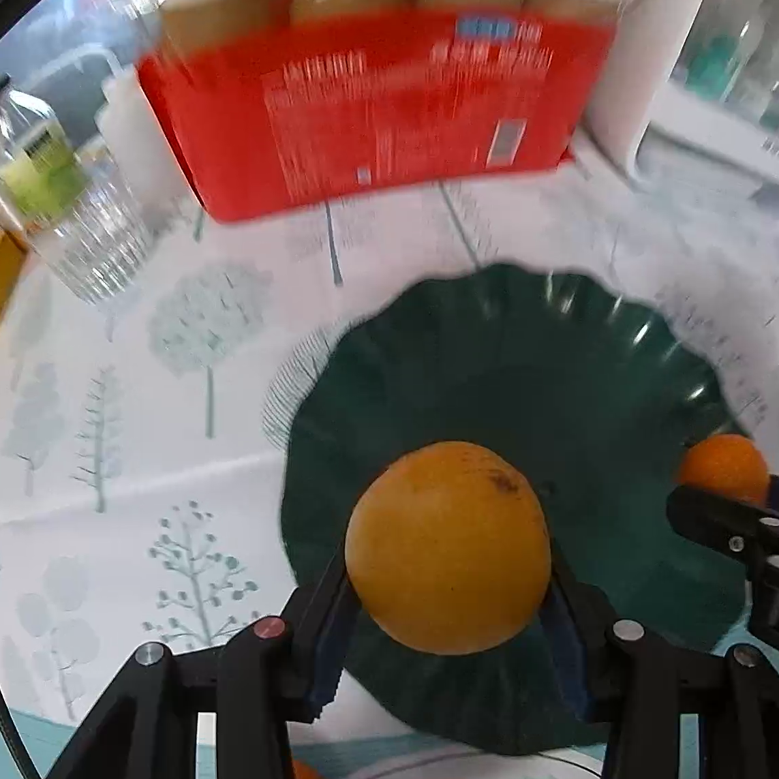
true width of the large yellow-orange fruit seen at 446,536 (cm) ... 5
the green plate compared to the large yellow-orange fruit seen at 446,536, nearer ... large yellow-orange fruit
